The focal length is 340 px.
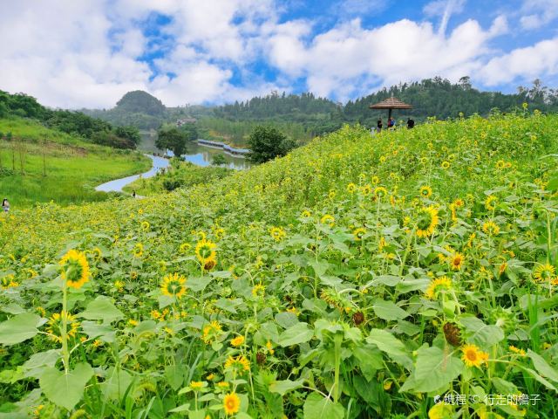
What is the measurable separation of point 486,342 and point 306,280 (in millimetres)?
1299

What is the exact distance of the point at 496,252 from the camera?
2088 mm

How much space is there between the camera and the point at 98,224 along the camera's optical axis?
7355mm

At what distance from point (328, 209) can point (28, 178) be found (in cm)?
3629

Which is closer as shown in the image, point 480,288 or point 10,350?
point 480,288

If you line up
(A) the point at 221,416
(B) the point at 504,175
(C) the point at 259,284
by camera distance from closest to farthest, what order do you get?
(A) the point at 221,416, (C) the point at 259,284, (B) the point at 504,175

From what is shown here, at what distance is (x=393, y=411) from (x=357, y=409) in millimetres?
176

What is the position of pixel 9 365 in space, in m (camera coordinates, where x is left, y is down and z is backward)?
(1.82, 1.05, -2.29)

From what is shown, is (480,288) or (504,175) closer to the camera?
(480,288)

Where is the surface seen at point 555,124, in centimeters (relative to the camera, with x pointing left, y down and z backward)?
(-564, -173, -691)

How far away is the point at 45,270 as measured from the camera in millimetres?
1114

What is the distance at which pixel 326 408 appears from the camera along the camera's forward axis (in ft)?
3.51

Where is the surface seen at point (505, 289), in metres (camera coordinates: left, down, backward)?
(-1.21, 0.43, -1.82)

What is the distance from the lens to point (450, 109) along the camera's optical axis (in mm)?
56844

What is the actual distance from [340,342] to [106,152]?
6318 cm

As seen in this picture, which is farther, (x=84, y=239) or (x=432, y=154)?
(x=432, y=154)

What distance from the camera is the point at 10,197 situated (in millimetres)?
25359

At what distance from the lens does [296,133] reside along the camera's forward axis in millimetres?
74875

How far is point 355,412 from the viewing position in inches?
50.6

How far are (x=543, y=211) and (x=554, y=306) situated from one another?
58 cm

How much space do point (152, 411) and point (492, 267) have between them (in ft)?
6.47

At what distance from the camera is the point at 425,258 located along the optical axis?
207cm

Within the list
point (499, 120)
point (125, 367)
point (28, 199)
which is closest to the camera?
point (125, 367)
